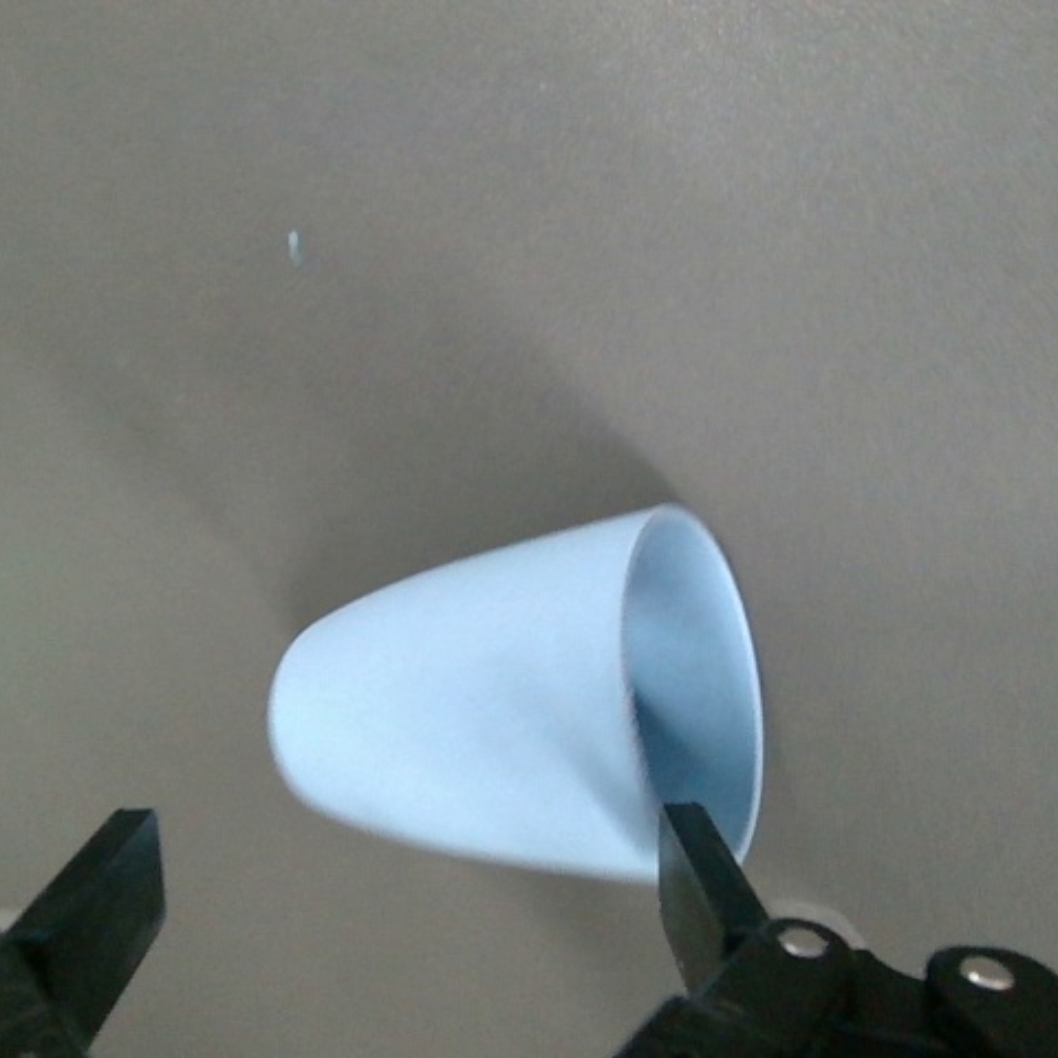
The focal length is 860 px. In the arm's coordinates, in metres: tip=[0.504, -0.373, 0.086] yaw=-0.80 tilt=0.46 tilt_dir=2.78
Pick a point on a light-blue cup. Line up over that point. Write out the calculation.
Light-blue cup: pixel (492, 708)
Where the gripper would land: (456, 807)
Error right in the picture ≈ 0.009 m
Error up in the picture ≈ 0.025 m
Picture right, in the arm's axes = (cos(yaw), sin(yaw)) = (cos(-0.80), sin(-0.80)) = (0.697, -0.717)
Picture up, in the arm's axes = (-sin(yaw), cos(yaw)) = (0.717, 0.697)
Move = error right × picture right + error up × picture up = 0.009 × (0.697, -0.717) + 0.025 × (0.717, 0.697) = (0.024, 0.011) m
Goal = tip + move = (0.504, -0.373) + (0.024, 0.011) = (0.528, -0.362) m
Length of the move = √(0.024² + 0.011²) = 0.026 m
Lined up already (within 0.02 m)? 0.026 ≥ 0.02, so no
